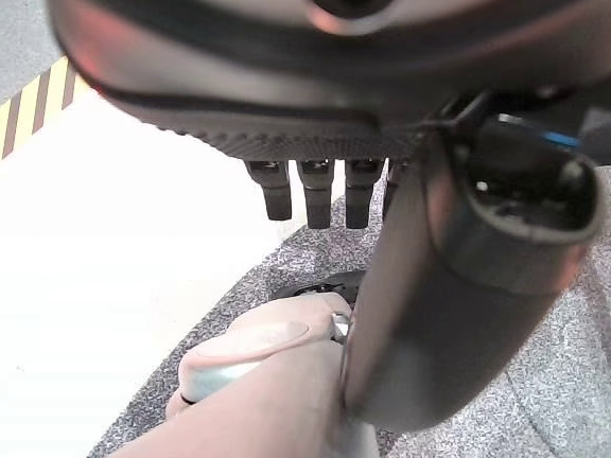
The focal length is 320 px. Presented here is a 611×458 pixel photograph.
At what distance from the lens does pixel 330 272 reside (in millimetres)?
501

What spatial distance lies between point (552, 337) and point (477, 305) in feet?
1.94

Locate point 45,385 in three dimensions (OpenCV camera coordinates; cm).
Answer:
(-36.8, 22.3, 47.0)

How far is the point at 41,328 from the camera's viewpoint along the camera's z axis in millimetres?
487

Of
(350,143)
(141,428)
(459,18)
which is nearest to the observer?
(459,18)

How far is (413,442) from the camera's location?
0.47 m

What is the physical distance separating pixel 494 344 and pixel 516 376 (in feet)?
1.82

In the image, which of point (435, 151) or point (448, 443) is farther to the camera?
point (448, 443)

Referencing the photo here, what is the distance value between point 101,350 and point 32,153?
0.33 meters

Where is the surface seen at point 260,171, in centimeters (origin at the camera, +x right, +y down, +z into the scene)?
(-1.9, -2.5, 14.0)

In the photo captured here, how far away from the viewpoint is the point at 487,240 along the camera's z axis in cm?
5.6

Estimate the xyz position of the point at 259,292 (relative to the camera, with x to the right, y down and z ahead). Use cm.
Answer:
(-7.0, 9.7, 49.4)

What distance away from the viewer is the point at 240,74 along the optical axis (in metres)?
0.05

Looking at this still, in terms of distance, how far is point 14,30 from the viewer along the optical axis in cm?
58.8

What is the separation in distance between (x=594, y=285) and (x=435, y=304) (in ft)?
2.10

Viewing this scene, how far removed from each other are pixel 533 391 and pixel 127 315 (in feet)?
2.11

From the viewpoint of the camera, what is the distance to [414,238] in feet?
0.23

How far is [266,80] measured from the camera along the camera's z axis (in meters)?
0.05

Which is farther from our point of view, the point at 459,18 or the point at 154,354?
the point at 154,354

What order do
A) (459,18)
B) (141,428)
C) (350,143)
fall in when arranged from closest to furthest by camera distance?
(459,18) → (350,143) → (141,428)

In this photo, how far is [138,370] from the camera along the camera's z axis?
1.553 feet

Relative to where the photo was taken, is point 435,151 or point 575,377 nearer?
point 435,151
